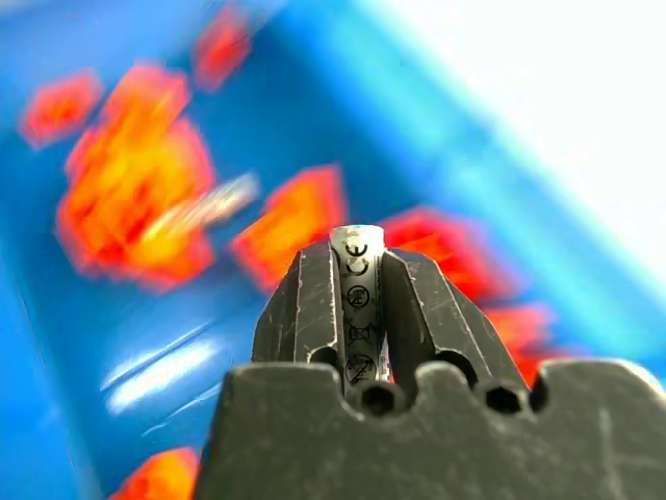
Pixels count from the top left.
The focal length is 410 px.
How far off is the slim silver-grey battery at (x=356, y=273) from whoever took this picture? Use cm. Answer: 9.4 cm
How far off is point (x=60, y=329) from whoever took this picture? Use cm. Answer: 18.4 cm
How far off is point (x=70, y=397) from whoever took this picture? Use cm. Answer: 17.2 cm
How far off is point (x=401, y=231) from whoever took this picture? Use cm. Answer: 19.2 cm
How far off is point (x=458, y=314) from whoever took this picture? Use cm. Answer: 6.8 cm
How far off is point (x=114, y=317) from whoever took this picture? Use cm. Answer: 18.6 cm
